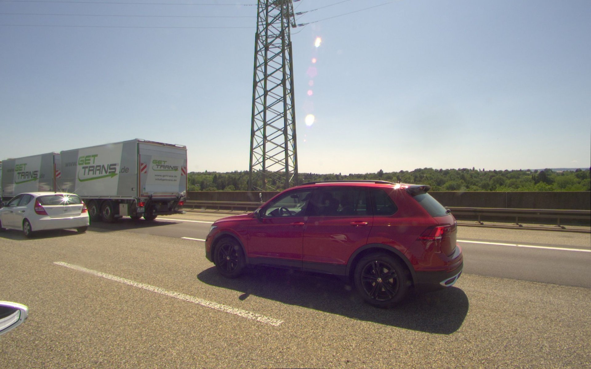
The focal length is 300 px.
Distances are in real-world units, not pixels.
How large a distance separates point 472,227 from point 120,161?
15.5m

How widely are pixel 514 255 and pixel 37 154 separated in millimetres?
24178

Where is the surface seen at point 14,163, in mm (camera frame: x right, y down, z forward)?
(-19090, -1771, 20543)

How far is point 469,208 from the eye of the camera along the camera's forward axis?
1304 centimetres

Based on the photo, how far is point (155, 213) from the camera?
13.6 m

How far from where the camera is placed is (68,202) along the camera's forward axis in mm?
10623

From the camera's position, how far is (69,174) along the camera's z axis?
16.3 metres

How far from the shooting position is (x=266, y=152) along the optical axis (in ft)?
176

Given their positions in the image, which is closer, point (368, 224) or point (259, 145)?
point (368, 224)

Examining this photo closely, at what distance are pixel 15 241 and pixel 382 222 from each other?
10.9 meters

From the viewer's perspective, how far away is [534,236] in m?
10.4

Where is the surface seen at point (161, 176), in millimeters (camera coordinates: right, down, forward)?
(-6152, -613, 13852)

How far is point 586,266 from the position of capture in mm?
6114

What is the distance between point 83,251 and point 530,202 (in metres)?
16.3

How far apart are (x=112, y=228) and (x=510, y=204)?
1681 cm

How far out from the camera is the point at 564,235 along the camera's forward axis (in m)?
10.6

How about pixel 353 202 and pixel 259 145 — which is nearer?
pixel 353 202

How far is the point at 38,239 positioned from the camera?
9.41 m

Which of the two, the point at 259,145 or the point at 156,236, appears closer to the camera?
the point at 156,236

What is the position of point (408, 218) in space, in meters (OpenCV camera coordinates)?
(1.42, 0.34, 3.82)

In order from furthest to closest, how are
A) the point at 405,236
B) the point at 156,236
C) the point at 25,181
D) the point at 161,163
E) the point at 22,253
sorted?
1. the point at 25,181
2. the point at 161,163
3. the point at 156,236
4. the point at 22,253
5. the point at 405,236

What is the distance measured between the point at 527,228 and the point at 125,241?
14404mm

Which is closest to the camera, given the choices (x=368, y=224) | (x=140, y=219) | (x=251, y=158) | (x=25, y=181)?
(x=368, y=224)
